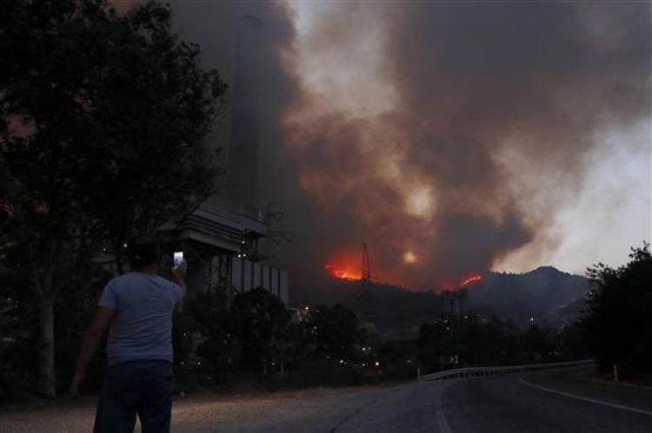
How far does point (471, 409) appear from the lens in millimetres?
15562

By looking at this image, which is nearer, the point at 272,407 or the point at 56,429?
the point at 56,429

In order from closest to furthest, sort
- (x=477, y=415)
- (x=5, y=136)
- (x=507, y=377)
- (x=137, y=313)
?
(x=137, y=313) → (x=477, y=415) → (x=5, y=136) → (x=507, y=377)

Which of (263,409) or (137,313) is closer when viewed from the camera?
(137,313)

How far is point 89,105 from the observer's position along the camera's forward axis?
20.3m

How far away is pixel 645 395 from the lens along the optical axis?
20125 millimetres

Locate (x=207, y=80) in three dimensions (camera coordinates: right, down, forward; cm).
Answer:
(-449, -517, 2430)

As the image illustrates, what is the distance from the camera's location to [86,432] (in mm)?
10359

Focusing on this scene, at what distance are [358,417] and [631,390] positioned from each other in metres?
14.5

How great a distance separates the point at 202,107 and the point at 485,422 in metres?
16.5

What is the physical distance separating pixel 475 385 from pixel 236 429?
74.0 ft

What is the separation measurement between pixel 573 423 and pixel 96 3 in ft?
58.2

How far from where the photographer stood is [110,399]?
402cm

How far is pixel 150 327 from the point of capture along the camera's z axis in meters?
4.23

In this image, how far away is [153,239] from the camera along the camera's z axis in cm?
455

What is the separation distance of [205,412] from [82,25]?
448 inches

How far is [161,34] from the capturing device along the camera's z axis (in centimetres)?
2277

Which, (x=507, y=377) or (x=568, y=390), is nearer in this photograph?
(x=568, y=390)

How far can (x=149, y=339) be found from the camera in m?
4.20

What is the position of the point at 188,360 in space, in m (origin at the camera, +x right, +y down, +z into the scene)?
(-8.20, 8.59, 38.19)

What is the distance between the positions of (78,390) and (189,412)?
11230mm

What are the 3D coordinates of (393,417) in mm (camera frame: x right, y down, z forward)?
(1418, 4246, 13508)

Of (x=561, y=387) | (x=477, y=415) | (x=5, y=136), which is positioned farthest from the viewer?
(x=561, y=387)
